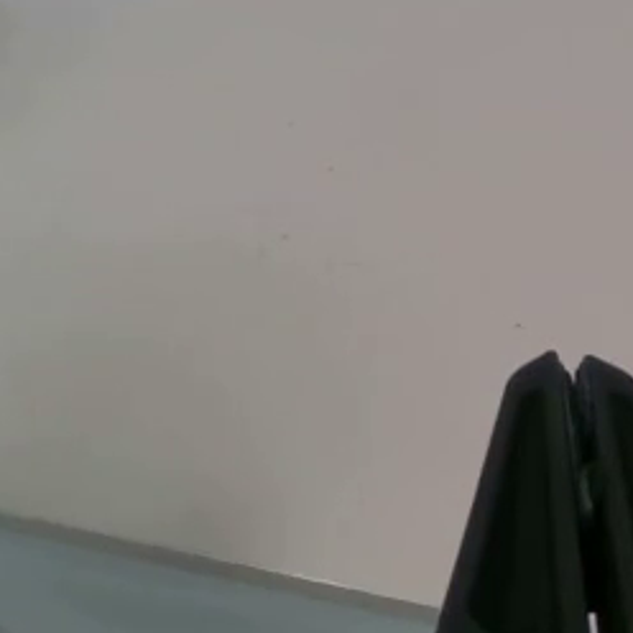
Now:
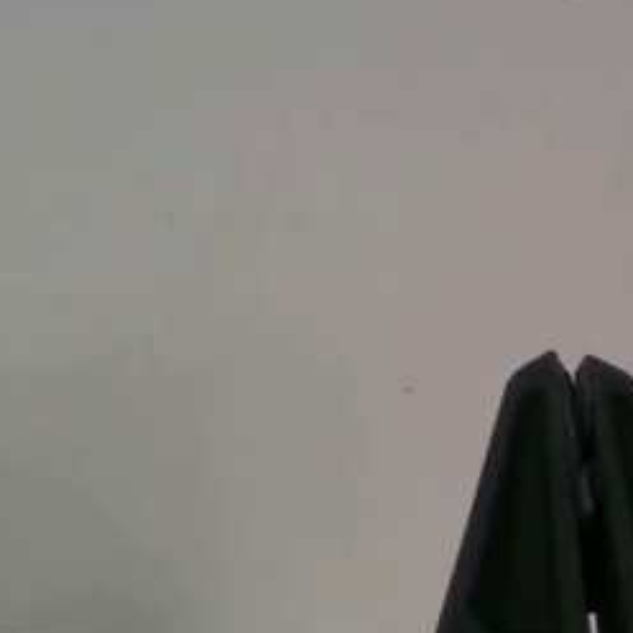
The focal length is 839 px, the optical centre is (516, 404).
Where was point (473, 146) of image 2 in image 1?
[583, 60]
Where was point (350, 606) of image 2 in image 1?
[424, 538]
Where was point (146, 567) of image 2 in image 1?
[225, 480]
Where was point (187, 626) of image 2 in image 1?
[262, 543]
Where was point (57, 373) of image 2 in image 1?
[146, 276]
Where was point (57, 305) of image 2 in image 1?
[149, 205]
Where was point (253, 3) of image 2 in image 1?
out of view
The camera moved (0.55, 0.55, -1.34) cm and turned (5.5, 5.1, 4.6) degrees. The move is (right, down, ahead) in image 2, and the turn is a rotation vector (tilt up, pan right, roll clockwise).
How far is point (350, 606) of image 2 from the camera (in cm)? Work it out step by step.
Match in image 1: (424, 538)
Lens distortion: small
With the camera's turn undone = (424, 538) rotated by (-5.5, -5.1, -4.6) degrees = (360, 635)
Parallax in y = 635 - 606 = 29 px
Pixels from centre = 635 - 404 = 231 px
Depth = (focal length · move down - pixels from centre · move ahead) / parallax = (839 · 0.55 - 231 · (-1.34)) / 29 = (461.45 - (-309.54)) / 29 = 770.99 / 29 = 26.6 cm
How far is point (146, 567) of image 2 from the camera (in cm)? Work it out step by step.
Match in image 1: (225, 480)
Lens distortion: small
With the camera's turn undone = (225, 480) rotated by (-5.5, -5.1, -4.6) degrees = (144, 594)
Parallax in y = 594 - 567 = 27 px
Pixels from centre = 594 - 404 = 190 px
Depth = (focal length · move down - pixels from centre · move ahead) / parallax = (839 · 0.55 - 190 · (-1.34)) / 27 = (461.45 - (-254.6)) / 27 = 716.05 / 27 = 26.5 cm
